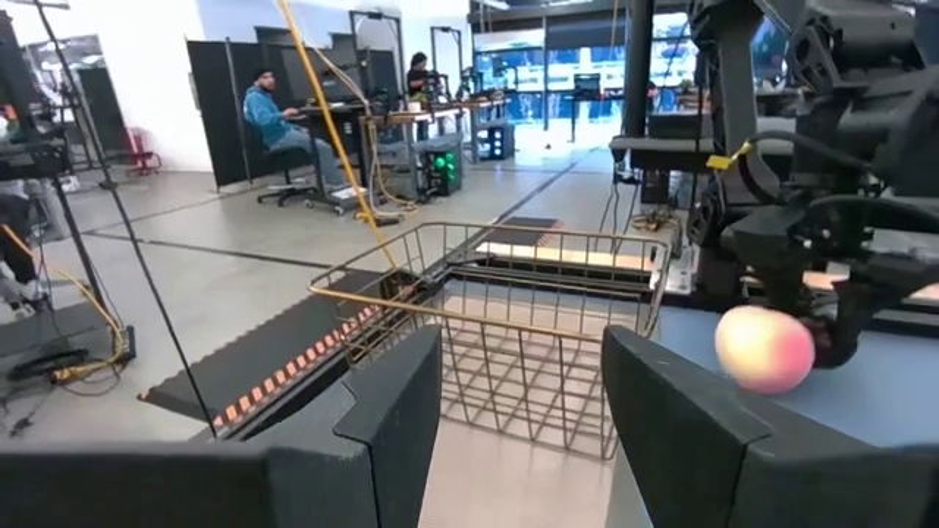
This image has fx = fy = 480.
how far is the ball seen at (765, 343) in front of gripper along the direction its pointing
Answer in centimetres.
The ball seen at (765, 343): 26.1 cm.

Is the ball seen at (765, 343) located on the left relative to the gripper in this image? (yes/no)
no

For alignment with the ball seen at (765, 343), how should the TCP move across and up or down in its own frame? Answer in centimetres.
Shift 23.8 cm to the right and 14.2 cm down.

